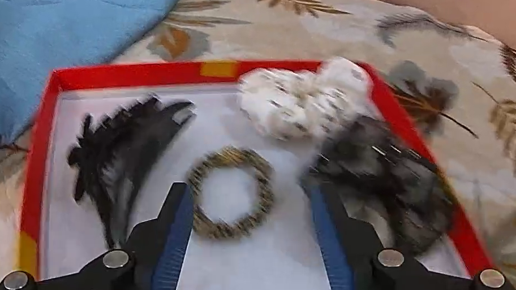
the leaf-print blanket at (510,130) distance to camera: 313mm
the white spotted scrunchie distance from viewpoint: 229mm
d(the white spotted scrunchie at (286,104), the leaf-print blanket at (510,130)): 279mm
